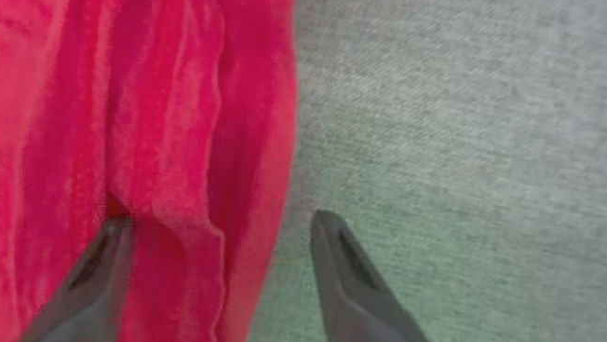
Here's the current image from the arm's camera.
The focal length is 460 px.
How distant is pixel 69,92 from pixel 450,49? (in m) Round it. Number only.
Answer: 0.09
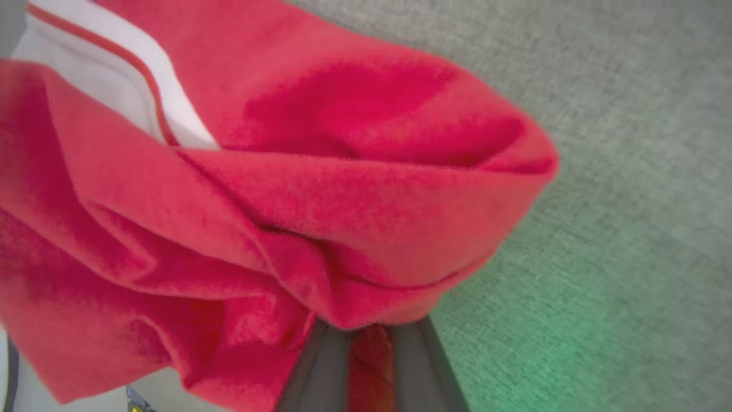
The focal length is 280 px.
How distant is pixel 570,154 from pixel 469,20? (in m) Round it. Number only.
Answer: 0.05
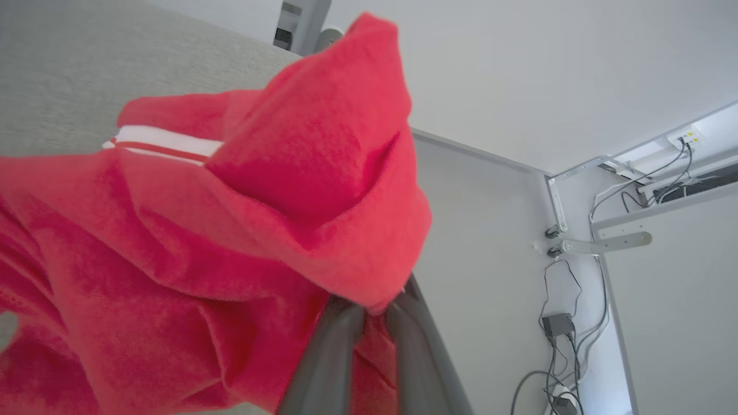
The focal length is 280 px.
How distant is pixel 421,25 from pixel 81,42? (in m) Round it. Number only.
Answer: 0.52
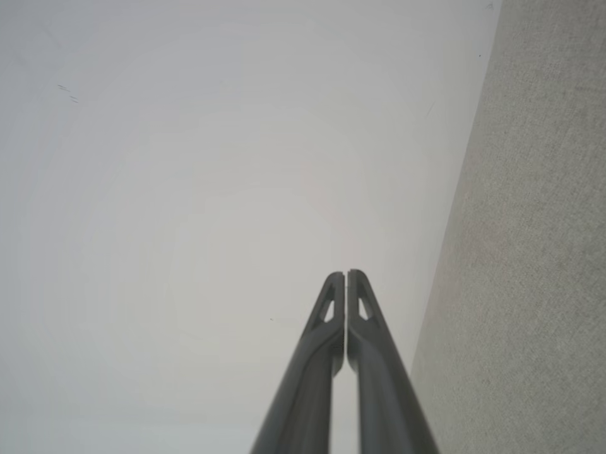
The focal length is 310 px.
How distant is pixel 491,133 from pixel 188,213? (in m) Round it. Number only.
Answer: 0.55
